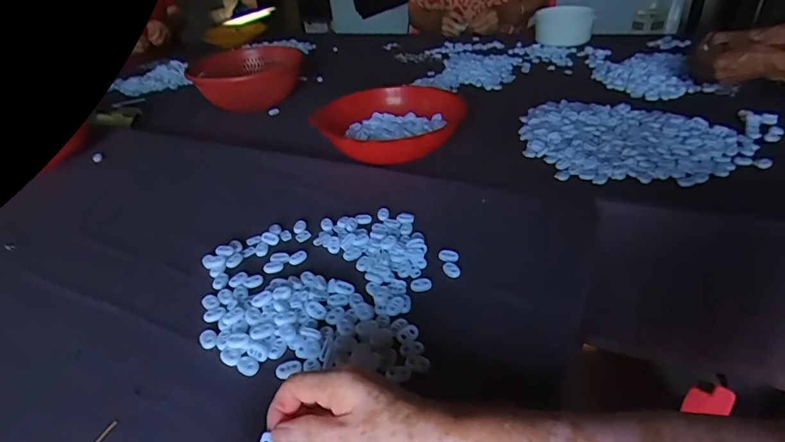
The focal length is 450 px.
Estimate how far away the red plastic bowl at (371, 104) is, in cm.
74.9
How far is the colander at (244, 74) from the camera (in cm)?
99.5
